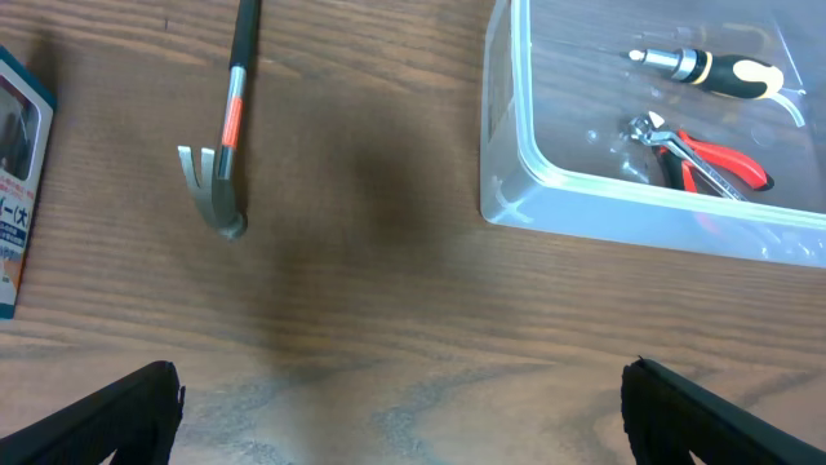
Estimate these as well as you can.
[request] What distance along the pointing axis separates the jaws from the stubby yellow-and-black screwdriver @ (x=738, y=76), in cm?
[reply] The stubby yellow-and-black screwdriver @ (x=738, y=76) is 27.4 cm ahead.
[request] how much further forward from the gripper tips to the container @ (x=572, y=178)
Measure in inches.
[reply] Approximately 4.1 in.
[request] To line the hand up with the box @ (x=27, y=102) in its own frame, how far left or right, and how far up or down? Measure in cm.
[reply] To line the gripper up with the box @ (x=27, y=102) in its own frame, it should move 21.4 cm to the left and 3.6 cm up.
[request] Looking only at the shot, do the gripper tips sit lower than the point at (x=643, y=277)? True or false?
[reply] True.
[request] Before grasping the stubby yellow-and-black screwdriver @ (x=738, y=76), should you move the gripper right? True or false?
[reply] True
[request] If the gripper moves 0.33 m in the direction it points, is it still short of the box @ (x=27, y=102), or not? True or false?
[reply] False
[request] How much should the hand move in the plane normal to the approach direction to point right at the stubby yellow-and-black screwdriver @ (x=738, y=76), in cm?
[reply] The alignment correction needed for the stubby yellow-and-black screwdriver @ (x=738, y=76) in the gripper frame is 25.2 cm to the right and 3.9 cm up.
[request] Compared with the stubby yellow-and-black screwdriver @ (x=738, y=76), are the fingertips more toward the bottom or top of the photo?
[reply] The fingertips are nearer the bottom of the photo than the stubby yellow-and-black screwdriver @ (x=738, y=76).
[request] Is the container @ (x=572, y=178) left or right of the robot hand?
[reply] Should be right.
